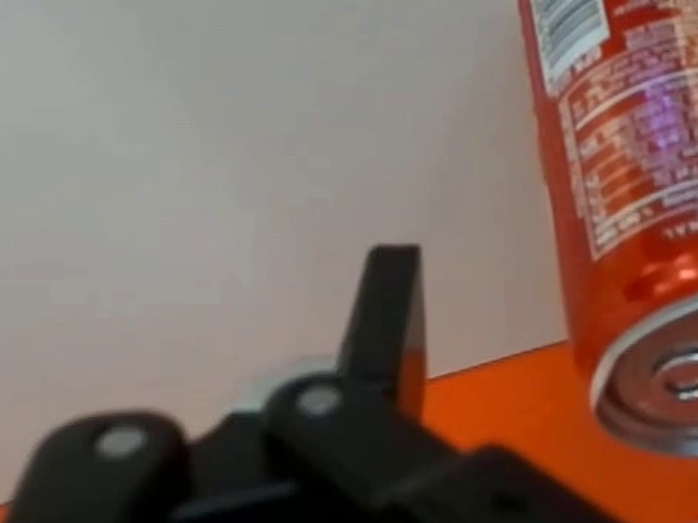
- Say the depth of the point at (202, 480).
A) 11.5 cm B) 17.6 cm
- A) 11.5 cm
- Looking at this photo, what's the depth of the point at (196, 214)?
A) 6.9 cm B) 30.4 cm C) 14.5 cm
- B) 30.4 cm
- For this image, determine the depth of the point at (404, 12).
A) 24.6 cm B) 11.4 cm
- A) 24.6 cm
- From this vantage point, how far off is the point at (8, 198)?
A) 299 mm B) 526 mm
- A) 299 mm
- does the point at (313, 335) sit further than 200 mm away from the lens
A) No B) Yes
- B) Yes
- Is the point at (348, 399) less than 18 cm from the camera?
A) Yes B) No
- A) Yes
